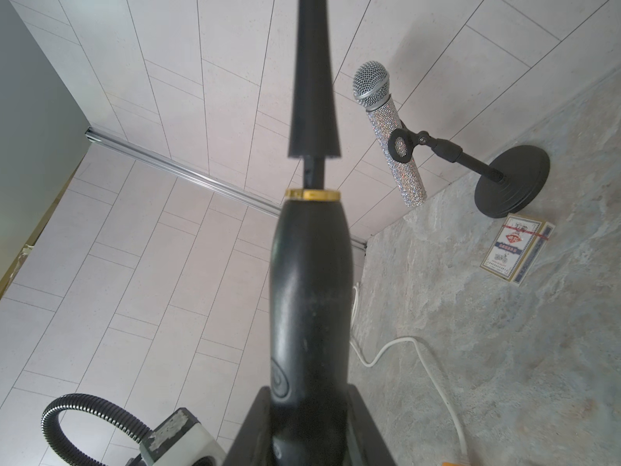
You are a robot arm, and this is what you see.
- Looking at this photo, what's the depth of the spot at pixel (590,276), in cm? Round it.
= 30
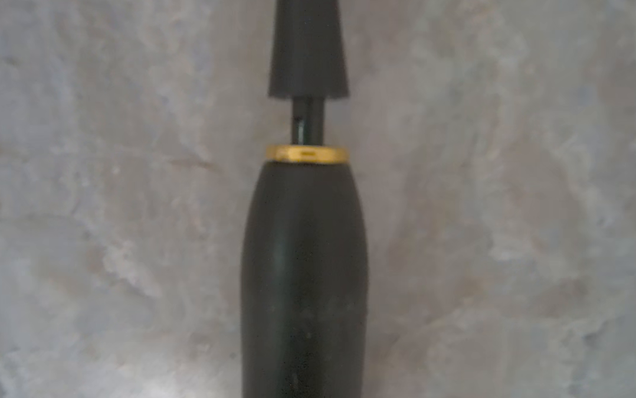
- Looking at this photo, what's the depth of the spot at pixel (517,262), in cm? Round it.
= 9
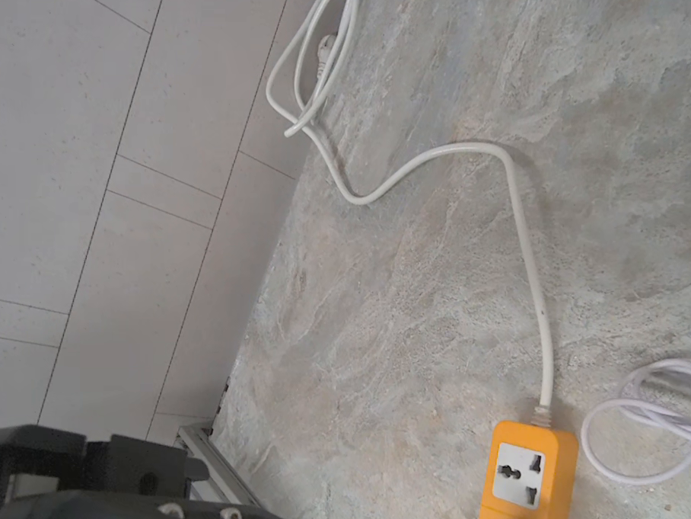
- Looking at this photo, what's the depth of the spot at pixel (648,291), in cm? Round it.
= 31
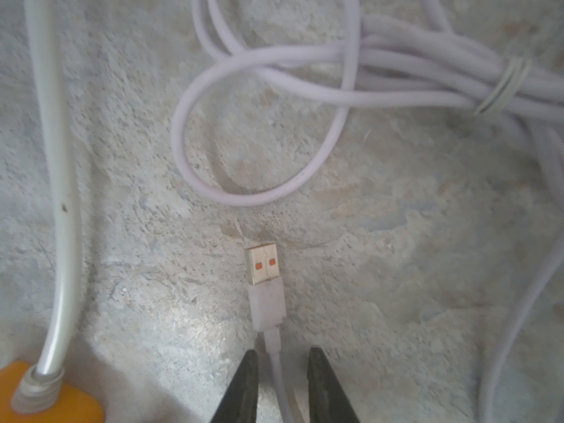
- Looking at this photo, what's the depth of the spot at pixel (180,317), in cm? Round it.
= 10
